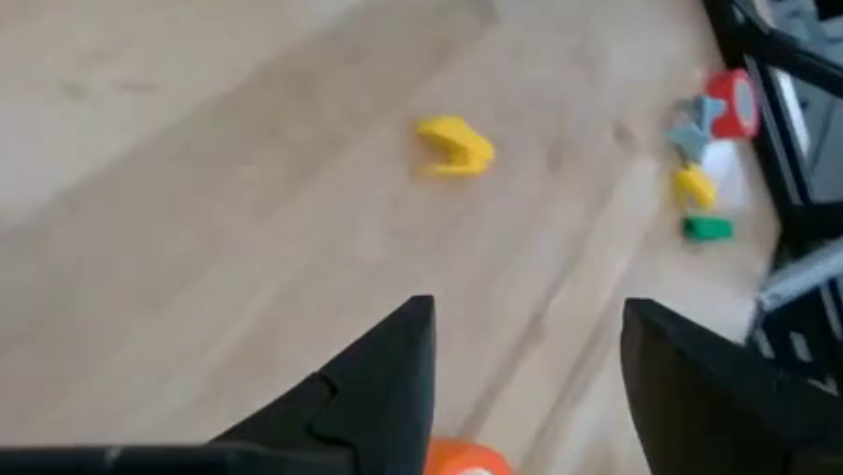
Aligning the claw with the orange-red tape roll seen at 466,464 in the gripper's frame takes 1.1 cm to the left and 14.0 cm down.
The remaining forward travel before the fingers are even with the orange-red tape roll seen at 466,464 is 11.4 cm.
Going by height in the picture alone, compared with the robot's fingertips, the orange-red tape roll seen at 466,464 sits lower.
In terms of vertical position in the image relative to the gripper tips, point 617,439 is further down.
